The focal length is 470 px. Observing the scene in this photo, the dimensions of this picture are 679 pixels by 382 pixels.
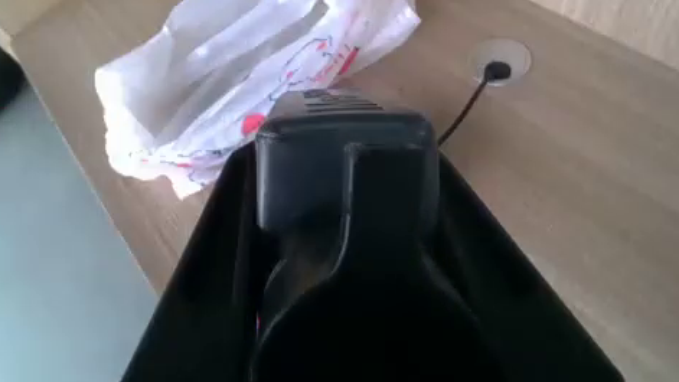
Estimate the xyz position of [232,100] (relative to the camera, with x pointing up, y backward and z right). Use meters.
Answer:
(0.084, -0.426, -0.099)

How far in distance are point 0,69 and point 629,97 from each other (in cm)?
193.5

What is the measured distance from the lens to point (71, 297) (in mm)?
1268

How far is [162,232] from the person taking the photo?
1.506 feet

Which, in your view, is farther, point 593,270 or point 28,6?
point 28,6

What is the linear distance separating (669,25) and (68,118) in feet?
2.07

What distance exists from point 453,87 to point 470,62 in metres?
0.03

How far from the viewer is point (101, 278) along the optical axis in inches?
50.53

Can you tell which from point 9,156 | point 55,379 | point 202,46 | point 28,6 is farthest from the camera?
point 9,156

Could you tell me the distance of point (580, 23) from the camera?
477mm

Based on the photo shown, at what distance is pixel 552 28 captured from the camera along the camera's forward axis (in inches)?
19.36

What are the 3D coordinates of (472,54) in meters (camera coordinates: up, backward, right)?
(0.141, -0.496, 0.135)

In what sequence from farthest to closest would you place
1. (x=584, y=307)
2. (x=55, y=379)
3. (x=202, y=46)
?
(x=55, y=379), (x=202, y=46), (x=584, y=307)

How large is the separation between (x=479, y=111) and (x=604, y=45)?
0.438ft

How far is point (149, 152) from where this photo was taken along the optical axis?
432 millimetres

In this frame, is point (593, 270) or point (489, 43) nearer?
point (593, 270)

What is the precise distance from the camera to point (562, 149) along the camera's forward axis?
43.0 cm

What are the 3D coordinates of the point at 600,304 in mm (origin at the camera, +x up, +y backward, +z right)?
(-83, -365, 190)

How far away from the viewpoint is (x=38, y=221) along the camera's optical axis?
1.42m

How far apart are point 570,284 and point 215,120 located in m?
0.32

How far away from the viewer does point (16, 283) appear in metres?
1.32

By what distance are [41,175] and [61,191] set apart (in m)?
0.12

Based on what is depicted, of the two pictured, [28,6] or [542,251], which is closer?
[542,251]
